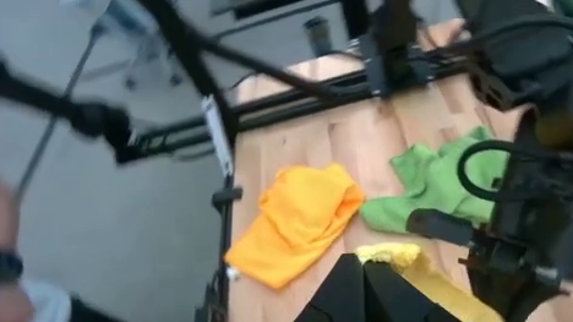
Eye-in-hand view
Query: Give me the direct distance from the yellow cloth seen at x=311, y=201 to the towel seen at x=425, y=168. (Unit: mm)
Result: 194 mm
Query: How long is the yellow cloth seen at x=311, y=201 in actual size? (Unit: mm)
Result: 239 mm
Query: Find the depth of the yellow cloth seen at x=311, y=201. (Unit: mm)
Result: 658 mm
